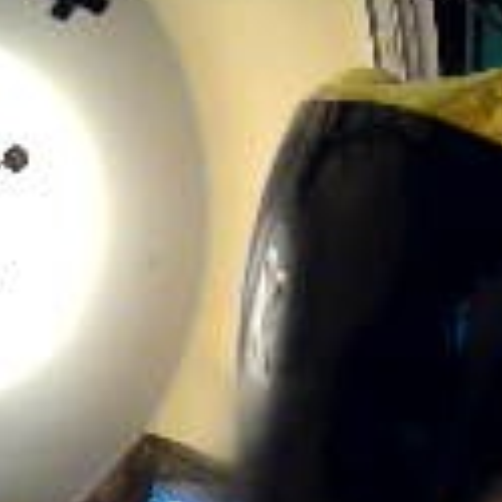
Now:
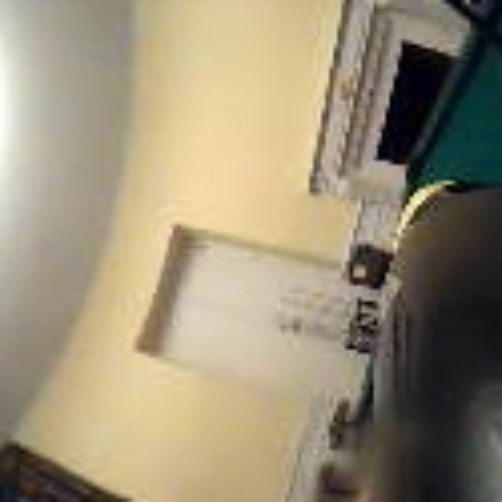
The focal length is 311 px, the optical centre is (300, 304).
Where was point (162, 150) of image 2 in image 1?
[239, 152]
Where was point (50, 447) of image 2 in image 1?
[180, 432]
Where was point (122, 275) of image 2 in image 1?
[227, 272]
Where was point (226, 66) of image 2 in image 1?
[275, 60]
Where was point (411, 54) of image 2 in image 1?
out of view
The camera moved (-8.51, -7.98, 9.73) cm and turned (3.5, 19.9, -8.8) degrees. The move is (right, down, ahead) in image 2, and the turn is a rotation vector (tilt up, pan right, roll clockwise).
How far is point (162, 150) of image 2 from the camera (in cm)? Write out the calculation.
Match in image 1: (239, 152)
Lens distortion: too large to triangulate
Estimated depth ~ 300.7 cm
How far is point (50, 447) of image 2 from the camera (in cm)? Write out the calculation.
Match in image 1: (180, 432)
Lens distortion: too large to triangulate
Estimated depth ~ 241.6 cm
